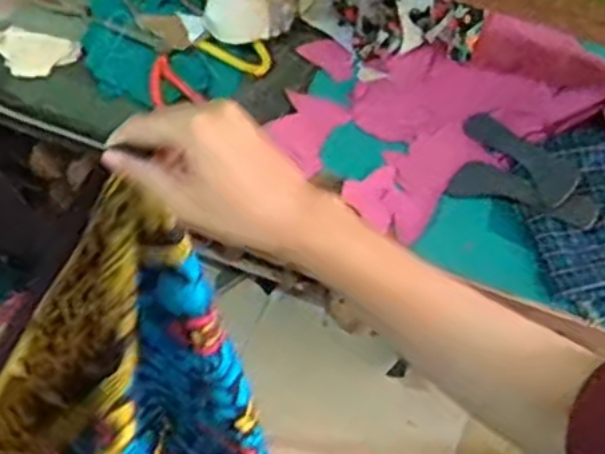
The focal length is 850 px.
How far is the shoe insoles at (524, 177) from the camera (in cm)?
93.7
